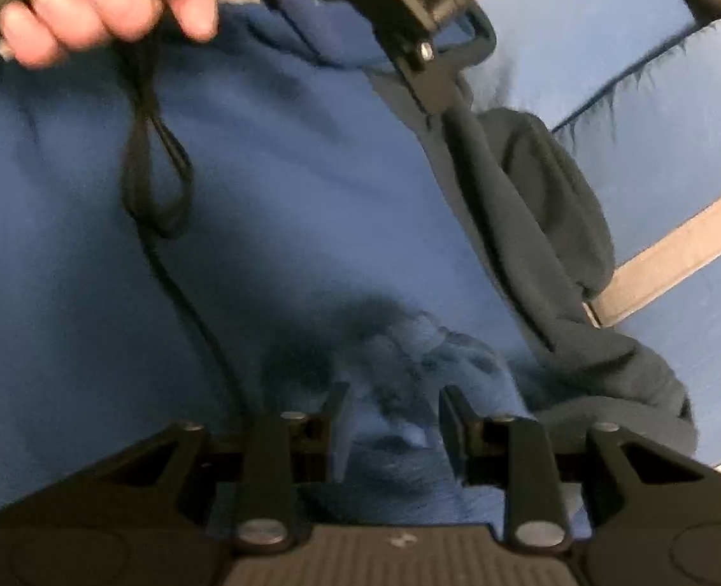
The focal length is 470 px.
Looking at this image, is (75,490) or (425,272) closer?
(75,490)

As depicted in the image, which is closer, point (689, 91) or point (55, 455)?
point (55, 455)

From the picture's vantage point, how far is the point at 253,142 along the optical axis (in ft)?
0.988

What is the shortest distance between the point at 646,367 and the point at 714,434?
12.3 centimetres

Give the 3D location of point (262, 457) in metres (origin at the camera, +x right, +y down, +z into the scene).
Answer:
(-0.017, 0.028, 0.078)

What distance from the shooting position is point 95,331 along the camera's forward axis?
202 mm

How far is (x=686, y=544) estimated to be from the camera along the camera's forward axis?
4.4 centimetres

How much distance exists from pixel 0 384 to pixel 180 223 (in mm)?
132

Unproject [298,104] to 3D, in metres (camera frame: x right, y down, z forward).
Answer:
(-0.049, -0.141, 0.336)

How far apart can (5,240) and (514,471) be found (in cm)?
24.5

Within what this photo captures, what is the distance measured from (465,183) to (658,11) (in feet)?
0.981

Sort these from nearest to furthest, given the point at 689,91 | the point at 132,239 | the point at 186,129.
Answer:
the point at 132,239 < the point at 186,129 < the point at 689,91

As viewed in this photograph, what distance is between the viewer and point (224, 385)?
0.729ft

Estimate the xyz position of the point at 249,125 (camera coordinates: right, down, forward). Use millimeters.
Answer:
(-77, -114, 306)

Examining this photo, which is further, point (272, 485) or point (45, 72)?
point (45, 72)

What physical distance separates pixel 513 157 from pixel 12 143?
37.4 centimetres

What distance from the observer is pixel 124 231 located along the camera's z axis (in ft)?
0.756

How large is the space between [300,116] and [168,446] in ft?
0.970

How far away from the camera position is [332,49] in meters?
0.346

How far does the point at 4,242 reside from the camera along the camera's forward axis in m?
0.190

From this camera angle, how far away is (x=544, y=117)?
424 millimetres

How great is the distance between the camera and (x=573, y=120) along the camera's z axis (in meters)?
0.404

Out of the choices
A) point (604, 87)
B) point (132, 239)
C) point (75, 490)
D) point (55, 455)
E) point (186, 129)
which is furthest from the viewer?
point (604, 87)
